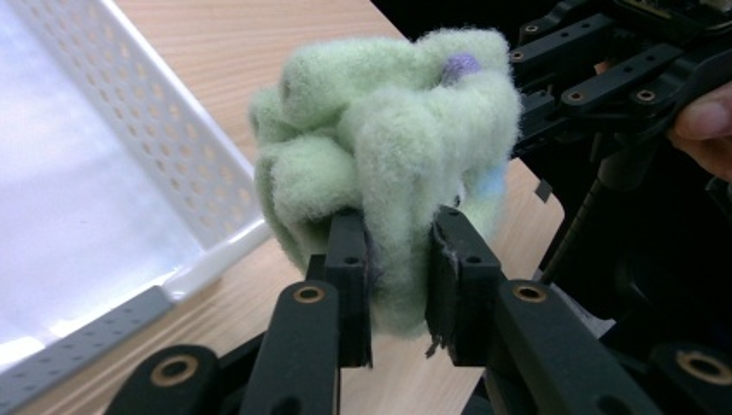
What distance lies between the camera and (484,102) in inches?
3.82

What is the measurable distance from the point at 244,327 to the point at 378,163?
0.584ft

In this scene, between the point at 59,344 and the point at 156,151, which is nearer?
the point at 59,344

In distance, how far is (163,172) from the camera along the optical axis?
22.5cm

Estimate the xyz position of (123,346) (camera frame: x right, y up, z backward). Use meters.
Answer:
(-0.123, -0.070, -0.188)

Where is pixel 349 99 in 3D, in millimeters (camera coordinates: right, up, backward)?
(-4, 28, -98)

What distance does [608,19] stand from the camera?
0.17 m

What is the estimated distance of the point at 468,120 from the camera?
0.306 feet

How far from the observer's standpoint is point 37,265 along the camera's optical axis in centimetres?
18.9

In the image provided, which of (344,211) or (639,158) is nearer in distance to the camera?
(344,211)

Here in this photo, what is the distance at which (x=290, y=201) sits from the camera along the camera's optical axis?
9.4 cm

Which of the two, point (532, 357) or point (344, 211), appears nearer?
point (532, 357)

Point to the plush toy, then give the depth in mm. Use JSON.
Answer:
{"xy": [389, 173], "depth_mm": 83}

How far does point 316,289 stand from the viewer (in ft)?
0.22

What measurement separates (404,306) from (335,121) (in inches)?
2.02

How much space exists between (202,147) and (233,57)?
0.19 m

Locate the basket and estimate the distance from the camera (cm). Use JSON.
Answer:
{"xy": [156, 147], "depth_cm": 21.9}

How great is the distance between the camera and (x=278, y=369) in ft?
0.17

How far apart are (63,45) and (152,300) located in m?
0.21
